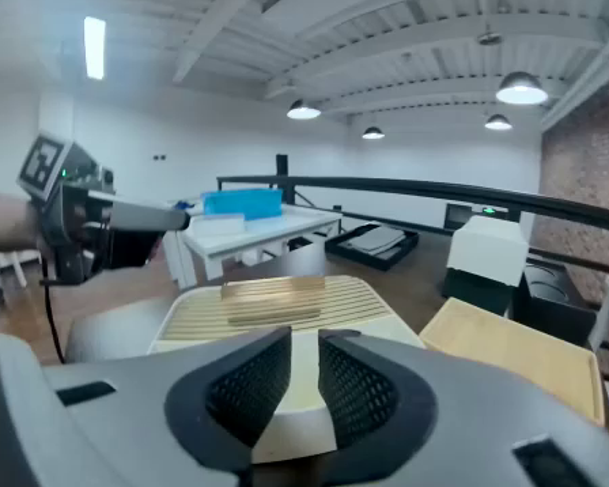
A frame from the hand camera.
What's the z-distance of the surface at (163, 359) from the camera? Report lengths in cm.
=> 6.5 cm
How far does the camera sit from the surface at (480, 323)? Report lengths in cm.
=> 22.8 cm
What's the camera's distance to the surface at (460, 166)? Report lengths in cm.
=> 390.8 cm
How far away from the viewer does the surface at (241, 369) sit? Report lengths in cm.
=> 7.0 cm
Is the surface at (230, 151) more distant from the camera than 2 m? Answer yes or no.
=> Yes
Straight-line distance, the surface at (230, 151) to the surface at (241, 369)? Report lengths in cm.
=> 468.9 cm
